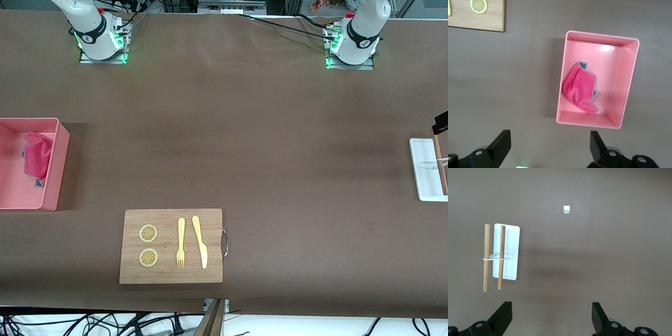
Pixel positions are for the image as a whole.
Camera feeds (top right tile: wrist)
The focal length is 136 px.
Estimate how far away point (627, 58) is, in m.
0.495
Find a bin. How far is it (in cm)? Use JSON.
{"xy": [628, 84], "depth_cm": 47.1}
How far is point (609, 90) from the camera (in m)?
0.566
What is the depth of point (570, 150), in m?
0.629
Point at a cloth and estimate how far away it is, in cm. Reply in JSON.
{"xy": [579, 87], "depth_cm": 55.5}
